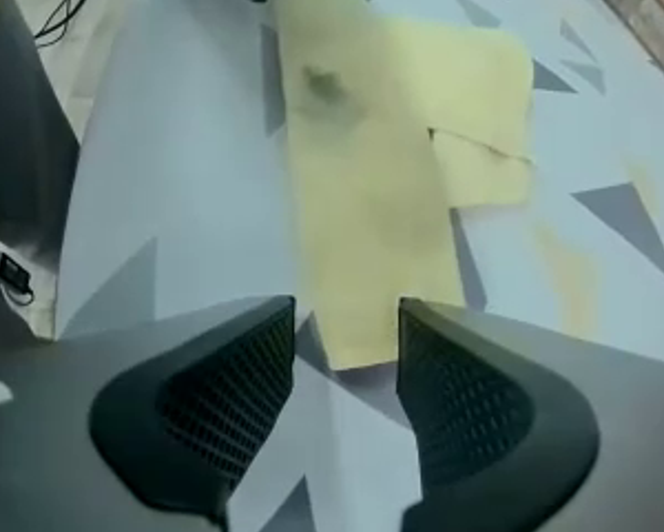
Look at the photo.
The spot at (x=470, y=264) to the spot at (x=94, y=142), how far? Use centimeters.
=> 17.2
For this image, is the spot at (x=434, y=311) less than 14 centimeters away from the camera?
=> yes
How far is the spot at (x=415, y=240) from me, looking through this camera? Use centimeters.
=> 13.8
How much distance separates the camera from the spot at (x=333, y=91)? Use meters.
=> 0.144
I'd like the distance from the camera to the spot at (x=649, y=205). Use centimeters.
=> 19.0
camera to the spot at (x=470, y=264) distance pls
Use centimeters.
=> 14.4
